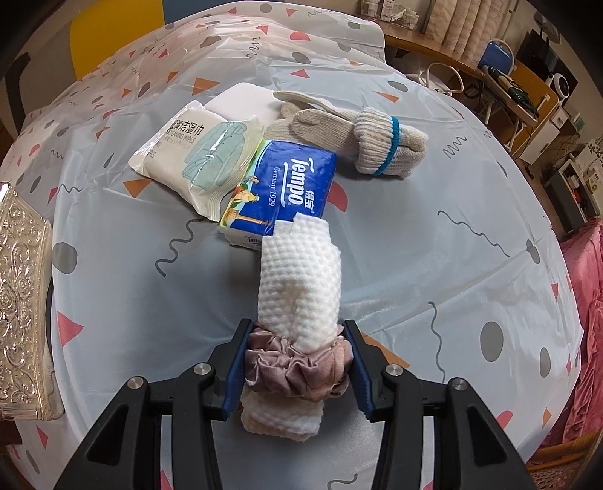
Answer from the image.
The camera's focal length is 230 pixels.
Who's farther from the camera here, pixel x=349, y=401 or pixel x=379, y=80? Reply in plain English.

pixel x=379, y=80

distance camera pixel x=323, y=277
Reply in plain English.

The depth is 9.6 centimeters.

Between pixel x=275, y=450 and pixel x=379, y=80, what's the distance? Reply in plain English.

Estimated: 40.9 centimeters.

which is nearer, pixel x=450, y=191 or pixel x=258, y=167
Reply in plain English.

Pixel x=258, y=167, it seems.

I'd like to know the distance between pixel x=450, y=191 and pixel x=349, y=401. Reply in plain English.

18.8 centimeters or so.

